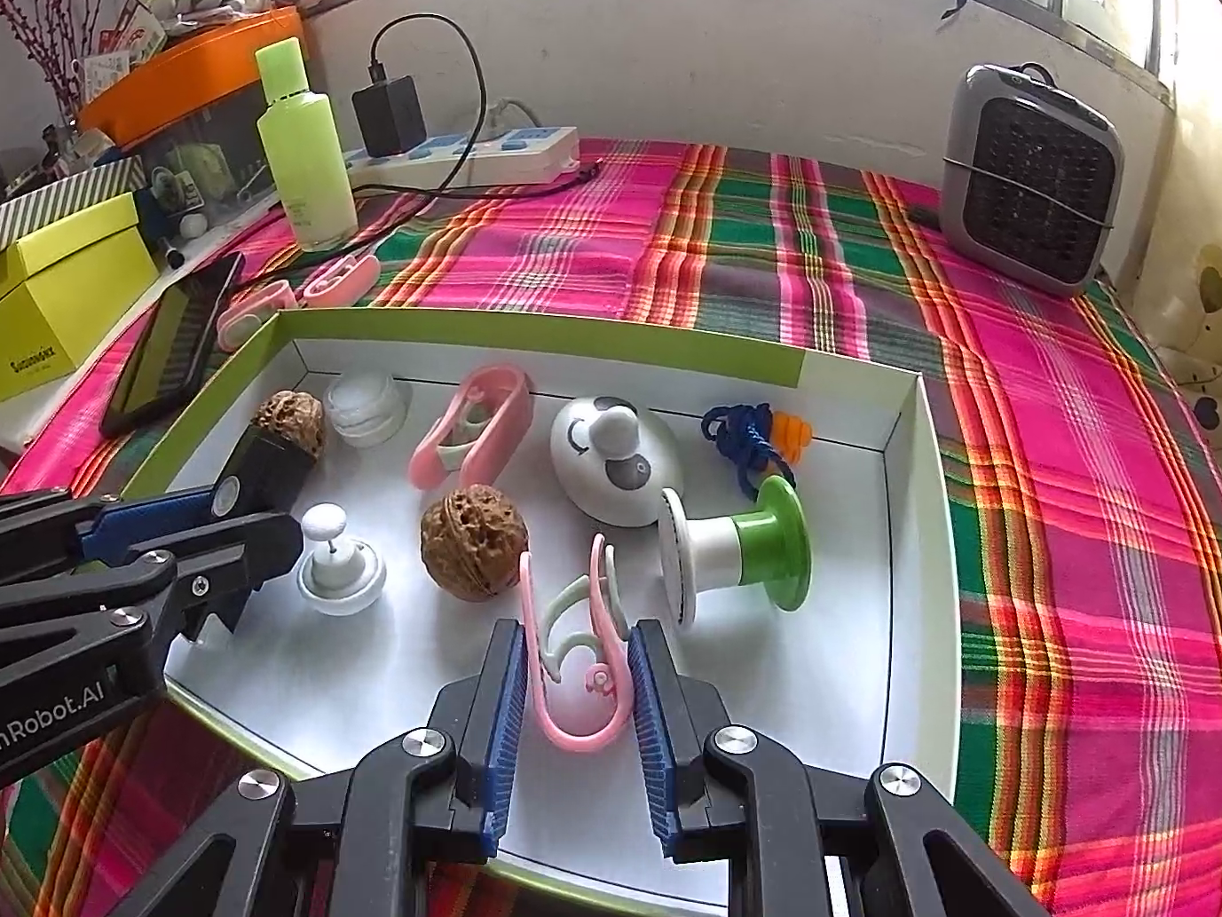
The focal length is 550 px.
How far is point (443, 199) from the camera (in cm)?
33.8
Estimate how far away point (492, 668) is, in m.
0.099
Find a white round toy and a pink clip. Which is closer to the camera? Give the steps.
White round toy: pixel (611, 452), depth ≈ 14.5 cm
Pink clip: pixel (474, 439), depth ≈ 17.1 cm
Comparison: 14.5 < 17.1
Answer: white round toy
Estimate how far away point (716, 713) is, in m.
0.087
